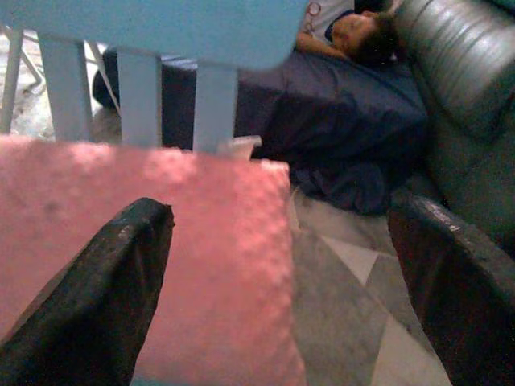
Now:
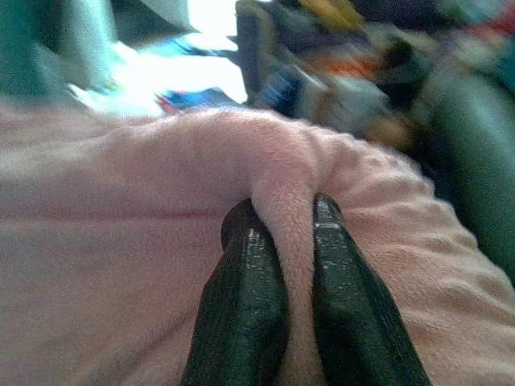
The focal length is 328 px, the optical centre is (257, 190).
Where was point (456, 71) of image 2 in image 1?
out of view
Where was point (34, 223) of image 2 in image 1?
out of view
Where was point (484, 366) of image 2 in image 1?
out of view
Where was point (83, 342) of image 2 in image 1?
out of view
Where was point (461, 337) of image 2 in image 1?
out of view
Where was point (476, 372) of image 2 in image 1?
out of view
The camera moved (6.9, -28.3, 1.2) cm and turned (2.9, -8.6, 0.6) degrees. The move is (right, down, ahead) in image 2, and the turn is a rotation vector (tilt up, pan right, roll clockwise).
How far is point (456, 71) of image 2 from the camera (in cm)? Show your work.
In image 1: out of view, so can't triangulate
Depth ≈ 103.5 cm
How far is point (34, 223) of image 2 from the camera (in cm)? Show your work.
In image 1: out of view, so can't triangulate
Depth ≈ 10.7 cm
